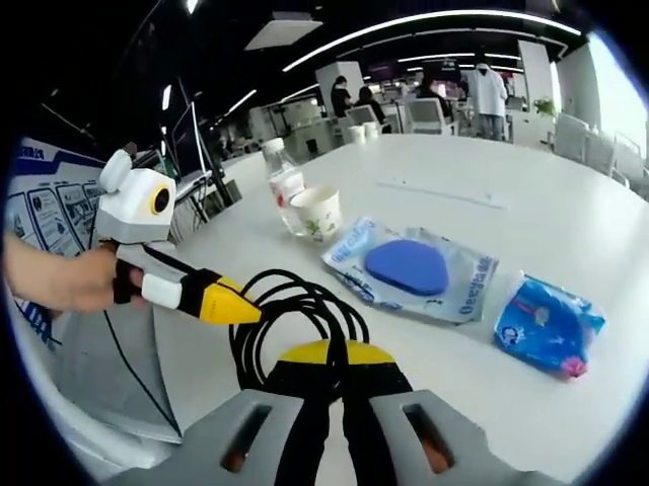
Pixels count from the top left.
Input: If the picture were rotated 90 degrees to the left, would the blue wipes pack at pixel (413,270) sit below or above the bottle at pixel (285,174)?
Output: Above.
Input: Which way should I push the bottle at pixel (285,174) to get it closer to the blue wipes pack: right or left, from the camera's view?
Output: Right.
Input: For a loop over y counting up from 0 in top-left-origin pixel coordinates, which is reached first, the blue wipes pack or the bottle at pixel (285,174)?
Output: The bottle.
